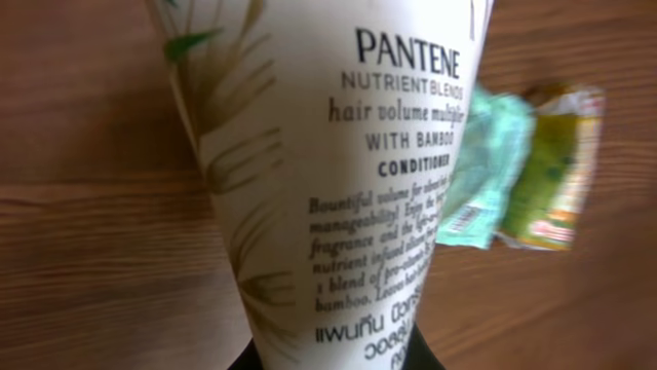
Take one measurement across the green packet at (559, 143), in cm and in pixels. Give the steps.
Physical size: about 13.3 cm
Opposite edges: (535, 247), (573, 85)
Apparent size = sqrt((573 - 535)^2 + (247 - 85)^2) = 166 px
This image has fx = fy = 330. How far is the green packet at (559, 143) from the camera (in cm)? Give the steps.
Distance = focal length * physical size / apparent size = 330 * 13.3 / 166 = 26.4 cm
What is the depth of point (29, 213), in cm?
19.3
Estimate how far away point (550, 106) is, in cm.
26.7
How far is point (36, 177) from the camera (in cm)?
19.1
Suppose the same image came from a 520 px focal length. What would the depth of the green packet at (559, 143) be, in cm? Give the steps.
Distance = focal length * physical size / apparent size = 520 * 13.3 / 166 = 41.7 cm
